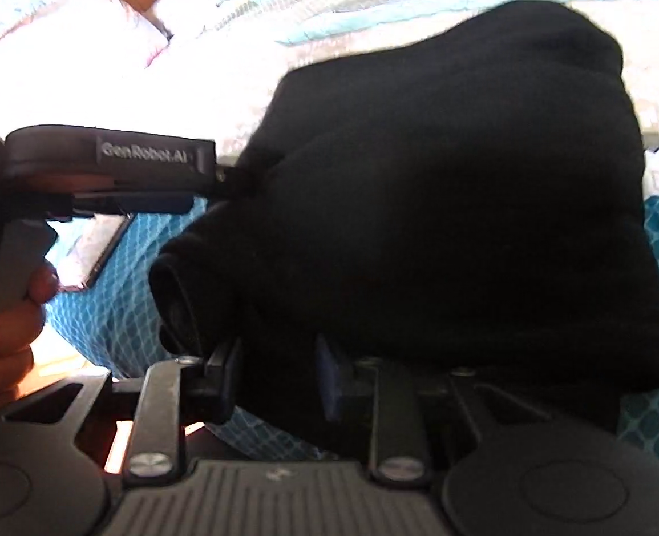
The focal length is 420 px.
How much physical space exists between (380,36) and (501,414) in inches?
19.29

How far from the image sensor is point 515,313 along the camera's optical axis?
5.00 inches

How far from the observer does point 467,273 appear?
13.1cm

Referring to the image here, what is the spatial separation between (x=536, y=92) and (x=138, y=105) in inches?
27.97

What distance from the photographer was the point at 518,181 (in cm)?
14.2

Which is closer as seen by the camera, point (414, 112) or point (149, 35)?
point (414, 112)

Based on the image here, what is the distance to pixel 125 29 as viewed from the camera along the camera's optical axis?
2.571ft

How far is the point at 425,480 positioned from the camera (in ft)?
0.187

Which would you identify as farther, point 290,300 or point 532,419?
point 290,300

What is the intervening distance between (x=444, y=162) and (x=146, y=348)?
225 mm

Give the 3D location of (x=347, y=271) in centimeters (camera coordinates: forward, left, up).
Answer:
(13.8, -0.6, -0.1)

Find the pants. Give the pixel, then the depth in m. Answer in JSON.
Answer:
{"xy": [457, 173], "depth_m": 0.148}

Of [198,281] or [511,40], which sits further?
[511,40]

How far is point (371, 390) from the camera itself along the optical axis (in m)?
0.089

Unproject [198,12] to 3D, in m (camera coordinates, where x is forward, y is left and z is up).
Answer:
(0.898, 0.315, 0.643)

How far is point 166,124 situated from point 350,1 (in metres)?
0.351

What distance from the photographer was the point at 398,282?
13.4 cm

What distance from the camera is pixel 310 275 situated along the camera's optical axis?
0.463 feet
